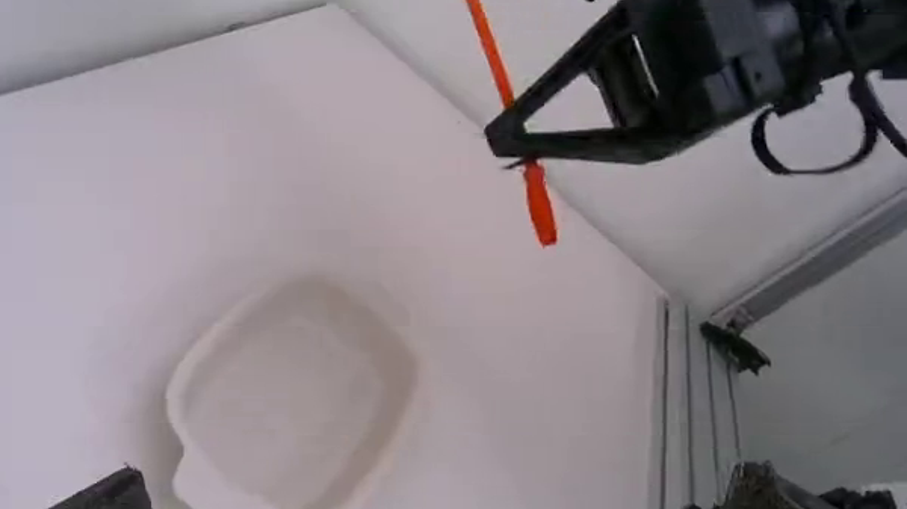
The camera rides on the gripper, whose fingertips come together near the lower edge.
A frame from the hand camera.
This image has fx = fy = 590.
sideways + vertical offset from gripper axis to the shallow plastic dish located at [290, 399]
10.6 centimetres to the left, 19.2 centimetres down
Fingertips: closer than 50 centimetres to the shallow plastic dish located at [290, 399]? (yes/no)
Yes
